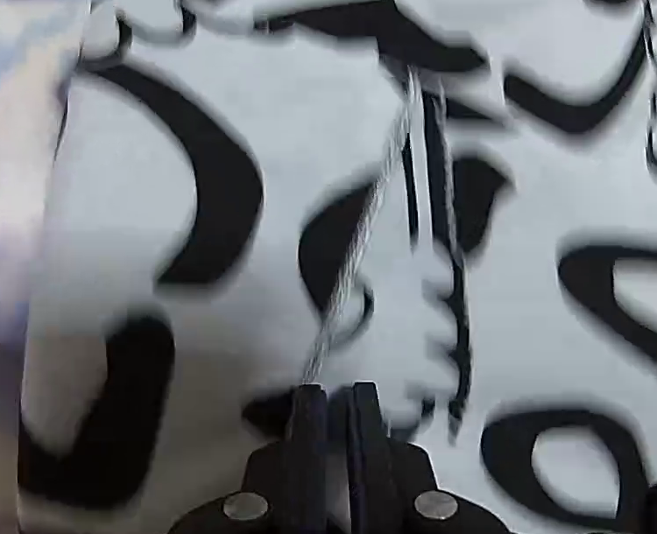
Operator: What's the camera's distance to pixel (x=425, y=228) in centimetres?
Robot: Pixel (x=425, y=228) sits about 11.3 cm away.
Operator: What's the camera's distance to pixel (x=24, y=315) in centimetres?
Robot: Pixel (x=24, y=315) sits about 10.9 cm away.
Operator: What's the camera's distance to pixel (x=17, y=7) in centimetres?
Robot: Pixel (x=17, y=7) sits about 11.8 cm away.
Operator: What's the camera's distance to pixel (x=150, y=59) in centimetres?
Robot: Pixel (x=150, y=59) sits about 11.0 cm away.
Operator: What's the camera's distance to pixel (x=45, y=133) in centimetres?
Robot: Pixel (x=45, y=133) sits about 11.5 cm away.
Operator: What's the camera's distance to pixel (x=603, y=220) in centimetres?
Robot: Pixel (x=603, y=220) sits about 12.0 cm away.
